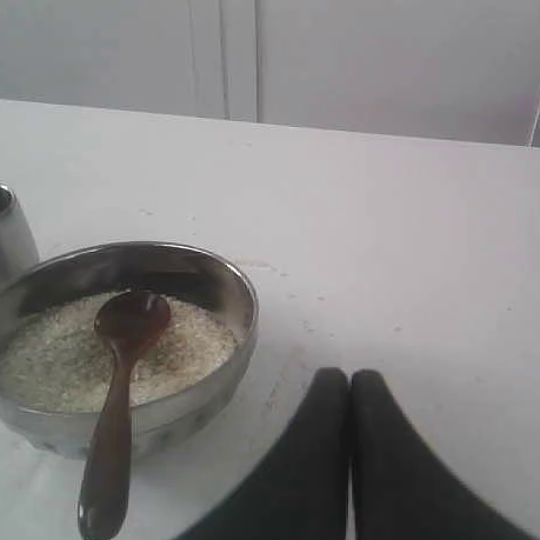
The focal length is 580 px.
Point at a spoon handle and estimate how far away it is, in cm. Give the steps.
Location: (104, 494)
Edge pixels: (90, 448), (129, 454)
Span in the image = √((129 − 90)² + (454 − 448)²) = 39 px
Physical span ≈ 1.4 cm
Depth = focal length × physical span / span in the image = 580 × 1.4 / 39 = 20.8 cm
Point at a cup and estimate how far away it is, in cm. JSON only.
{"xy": [1, 244], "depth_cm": 36.8}
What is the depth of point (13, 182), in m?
0.560
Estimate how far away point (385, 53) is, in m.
1.001
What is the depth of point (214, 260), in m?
0.346
